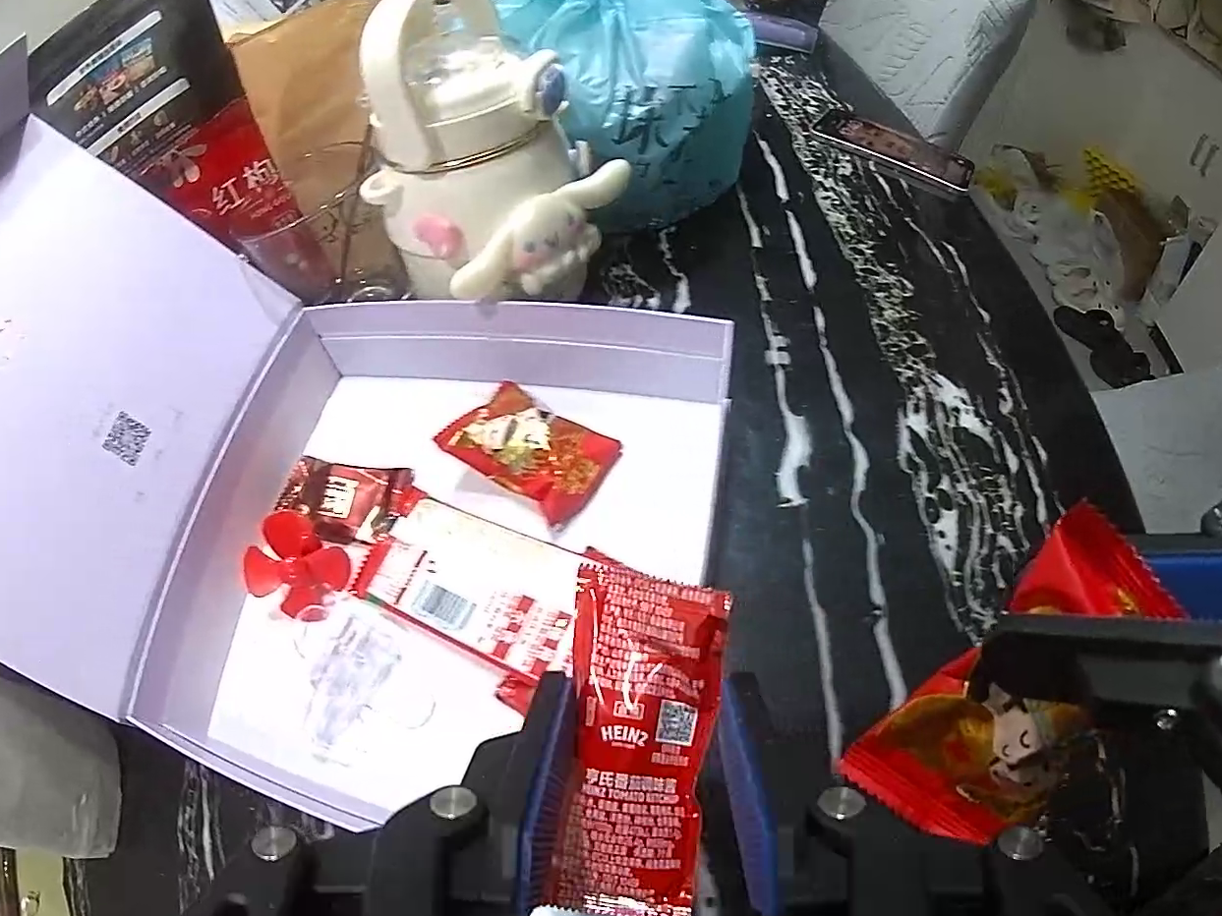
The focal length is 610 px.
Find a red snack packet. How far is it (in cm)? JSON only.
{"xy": [527, 450], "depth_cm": 25.2}
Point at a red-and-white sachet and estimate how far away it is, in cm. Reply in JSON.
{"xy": [471, 599], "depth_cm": 23.7}
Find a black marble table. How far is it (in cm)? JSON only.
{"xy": [863, 445], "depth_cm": 28.5}
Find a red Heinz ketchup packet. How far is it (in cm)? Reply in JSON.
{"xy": [644, 729], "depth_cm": 11.9}
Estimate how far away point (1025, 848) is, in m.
0.061
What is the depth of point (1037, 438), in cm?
28.6
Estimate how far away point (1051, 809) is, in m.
0.200
